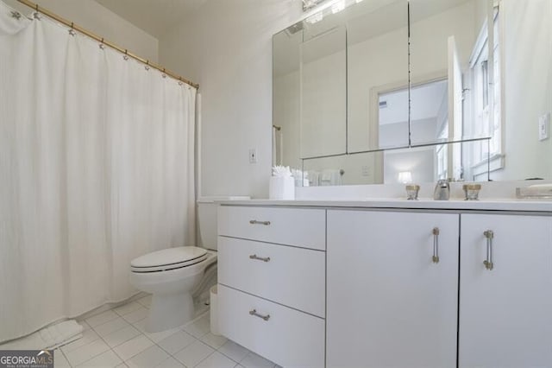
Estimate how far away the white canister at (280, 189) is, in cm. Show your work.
Edges: (269, 188), (295, 188)
True size: about 15.3 cm
Apparent size = 295 - 269 = 26 px
Focal length: about 210 px
Depth = focal length * true size / apparent size = 210 * 15.3 / 26 = 123.6 cm
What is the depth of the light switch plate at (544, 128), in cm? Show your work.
Edges: (543, 113), (543, 140)
True size: about 10.1 cm
Apparent size = 140 - 113 = 27 px
Depth = focal length * true size / apparent size = 210 * 10.1 / 27 = 78.6 cm
